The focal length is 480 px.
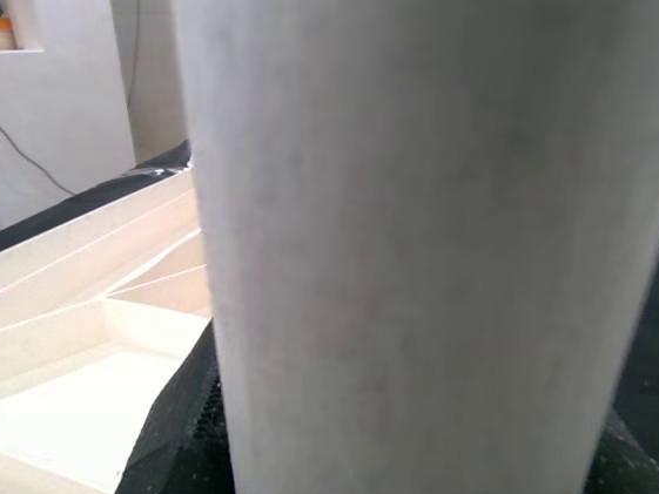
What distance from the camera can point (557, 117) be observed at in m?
0.043

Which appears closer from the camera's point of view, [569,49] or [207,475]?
[569,49]

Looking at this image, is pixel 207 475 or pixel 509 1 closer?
pixel 509 1

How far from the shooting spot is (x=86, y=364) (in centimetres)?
24.9

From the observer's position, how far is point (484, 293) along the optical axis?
0.163 feet

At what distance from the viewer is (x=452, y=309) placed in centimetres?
5.0

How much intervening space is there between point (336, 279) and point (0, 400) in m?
0.248

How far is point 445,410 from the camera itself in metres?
0.056

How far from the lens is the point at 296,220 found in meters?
0.049

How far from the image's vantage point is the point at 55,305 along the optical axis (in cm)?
28.3

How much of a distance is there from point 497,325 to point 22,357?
265 millimetres

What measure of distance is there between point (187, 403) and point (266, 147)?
0.039 m

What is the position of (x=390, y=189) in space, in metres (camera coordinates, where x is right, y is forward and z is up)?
(0.006, 0.046, 0.006)

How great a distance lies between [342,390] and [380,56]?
3.7cm

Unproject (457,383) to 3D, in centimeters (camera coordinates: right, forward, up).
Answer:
(1.4, 5.4, -1.5)

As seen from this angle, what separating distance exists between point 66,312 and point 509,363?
0.265m

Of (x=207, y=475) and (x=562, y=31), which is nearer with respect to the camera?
(x=562, y=31)

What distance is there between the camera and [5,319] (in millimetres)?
263

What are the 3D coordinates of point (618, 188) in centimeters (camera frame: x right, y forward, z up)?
(2.8, 4.7, 0.6)

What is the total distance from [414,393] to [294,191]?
1.06 inches

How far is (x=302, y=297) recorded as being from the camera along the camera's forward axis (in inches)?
2.06
